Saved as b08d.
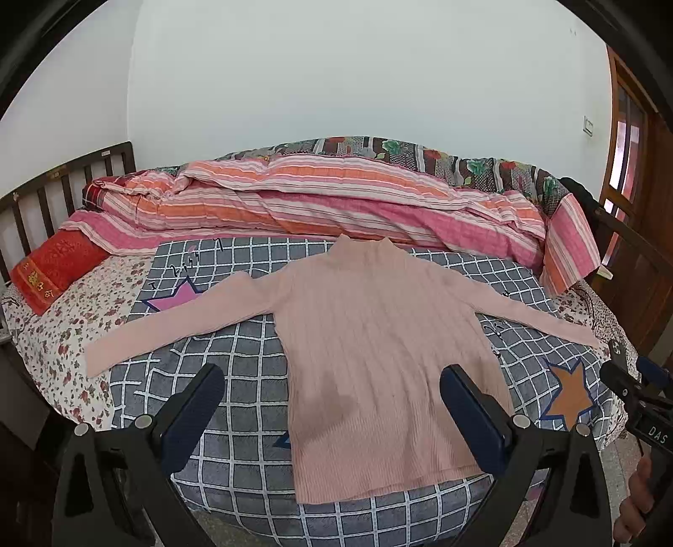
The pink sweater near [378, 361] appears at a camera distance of 35.0 cm.
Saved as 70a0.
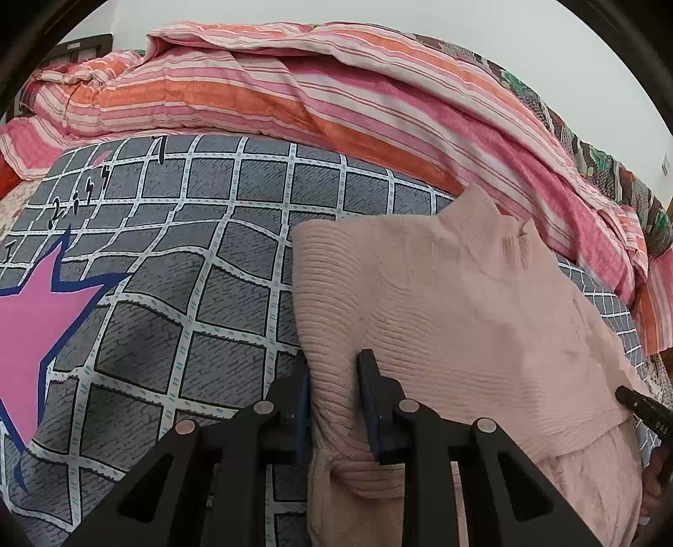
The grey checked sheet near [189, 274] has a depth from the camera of 11.8 cm.
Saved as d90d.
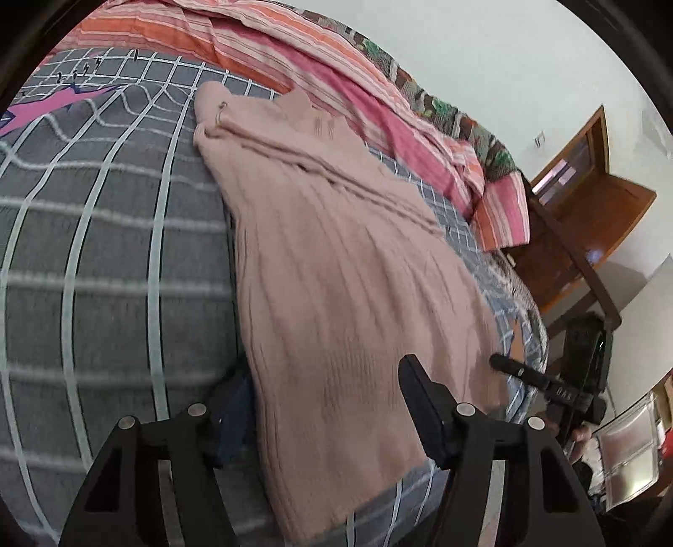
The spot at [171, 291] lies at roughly 9.7 cm from the camera.
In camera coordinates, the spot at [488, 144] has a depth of 61.0 cm.
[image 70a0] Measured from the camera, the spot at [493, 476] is 4.5 cm away.
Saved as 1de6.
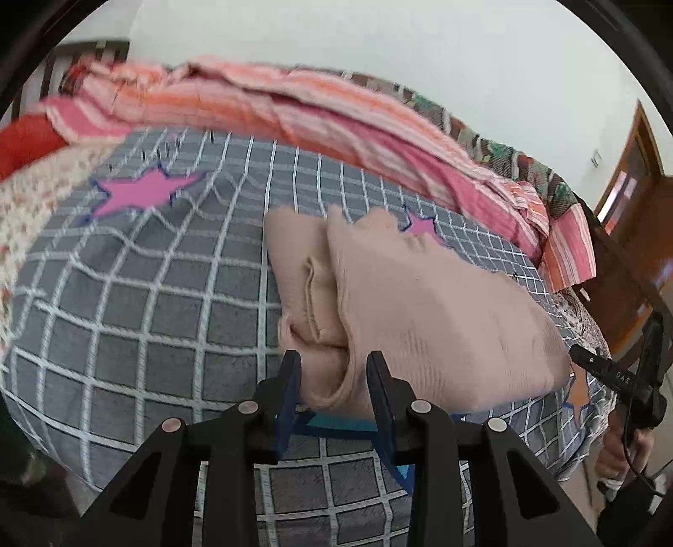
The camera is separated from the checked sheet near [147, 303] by 14.9 cm.
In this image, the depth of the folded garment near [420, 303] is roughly 19.8 cm.
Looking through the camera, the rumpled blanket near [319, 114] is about 43.6 cm away.
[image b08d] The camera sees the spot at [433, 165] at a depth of 67.2 cm.
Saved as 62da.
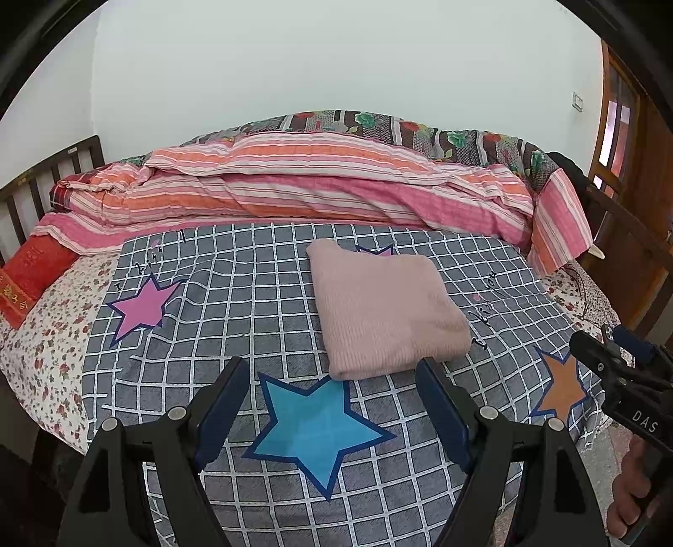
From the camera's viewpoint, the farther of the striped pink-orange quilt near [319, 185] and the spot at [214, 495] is the striped pink-orange quilt near [319, 185].
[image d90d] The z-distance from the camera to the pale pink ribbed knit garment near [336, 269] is 15.4 cm.
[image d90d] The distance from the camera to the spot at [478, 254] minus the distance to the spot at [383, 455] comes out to 47.6 cm.
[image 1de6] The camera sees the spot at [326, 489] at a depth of 13.6 cm.
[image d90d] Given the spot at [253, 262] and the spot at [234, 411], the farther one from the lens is the spot at [253, 262].
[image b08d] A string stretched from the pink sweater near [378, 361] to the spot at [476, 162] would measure 71.7 cm.
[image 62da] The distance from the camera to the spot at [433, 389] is 9.3 cm.
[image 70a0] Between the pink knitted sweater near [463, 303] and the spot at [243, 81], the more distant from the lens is the spot at [243, 81].
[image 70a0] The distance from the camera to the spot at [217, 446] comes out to 6.2 cm.
